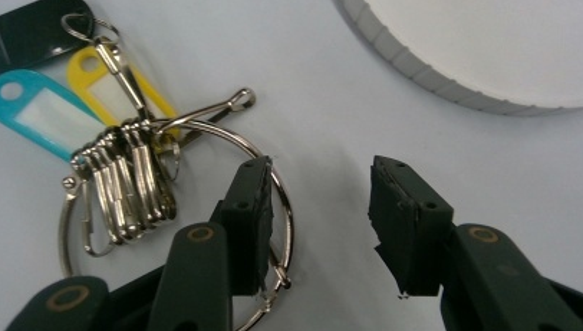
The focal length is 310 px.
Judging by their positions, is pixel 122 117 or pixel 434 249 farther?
pixel 122 117

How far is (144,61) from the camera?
4.73 inches

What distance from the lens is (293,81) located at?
12.1cm

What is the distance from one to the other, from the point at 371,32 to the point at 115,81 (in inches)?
3.82

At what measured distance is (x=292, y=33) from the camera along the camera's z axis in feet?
0.396

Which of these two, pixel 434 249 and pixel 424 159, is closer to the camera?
pixel 434 249

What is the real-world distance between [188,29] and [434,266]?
116 mm

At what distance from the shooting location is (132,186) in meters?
0.110

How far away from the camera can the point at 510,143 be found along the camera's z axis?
0.405 feet

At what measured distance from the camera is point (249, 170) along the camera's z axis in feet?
0.282

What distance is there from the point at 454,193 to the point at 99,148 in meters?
0.133

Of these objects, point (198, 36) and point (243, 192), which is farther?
point (198, 36)

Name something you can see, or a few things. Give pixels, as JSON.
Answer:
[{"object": "ring", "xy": [282, 207]}]

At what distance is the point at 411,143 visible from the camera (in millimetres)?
123

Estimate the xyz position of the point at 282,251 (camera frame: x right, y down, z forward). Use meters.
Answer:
(-0.004, 0.033, 0.122)

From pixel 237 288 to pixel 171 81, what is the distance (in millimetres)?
84

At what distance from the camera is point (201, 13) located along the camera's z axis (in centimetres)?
12.0

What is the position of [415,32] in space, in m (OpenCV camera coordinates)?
(0.044, -0.047, 0.108)
